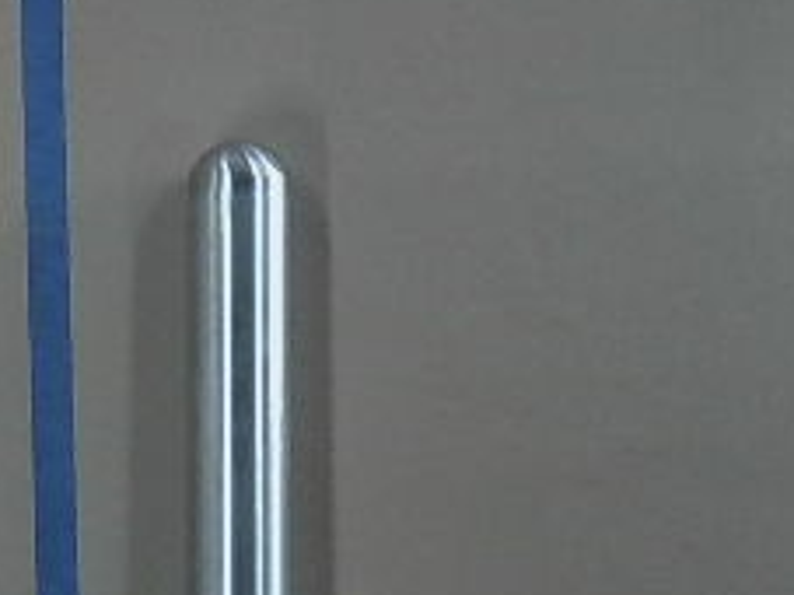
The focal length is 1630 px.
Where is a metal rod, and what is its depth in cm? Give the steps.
Location: (239, 183)
Edges: (197, 528), (288, 528)
Size in the image = 288 - 197 = 91 px
True size ≈ 2.1 cm
Depth = focal length * true size / size in the image = 1630 * 2.1 / 91 = 37.6 cm
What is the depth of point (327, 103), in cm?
39.2
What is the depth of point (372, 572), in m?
0.391
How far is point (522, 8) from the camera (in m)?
0.398
